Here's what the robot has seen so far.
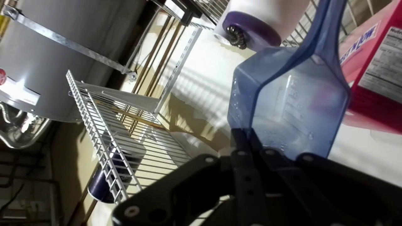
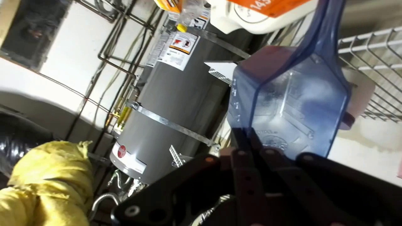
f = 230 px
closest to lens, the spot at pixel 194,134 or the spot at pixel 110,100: spot at pixel 194,134
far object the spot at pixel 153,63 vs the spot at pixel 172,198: spot at pixel 153,63
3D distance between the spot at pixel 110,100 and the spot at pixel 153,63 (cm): 61
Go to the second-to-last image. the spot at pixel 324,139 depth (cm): 16
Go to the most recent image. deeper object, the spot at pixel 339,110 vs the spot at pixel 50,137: spot at pixel 50,137
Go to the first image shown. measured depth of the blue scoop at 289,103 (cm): 17
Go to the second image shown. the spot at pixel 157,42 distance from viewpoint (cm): 195
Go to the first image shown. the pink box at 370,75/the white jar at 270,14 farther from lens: white jar
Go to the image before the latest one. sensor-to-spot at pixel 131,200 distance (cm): 9
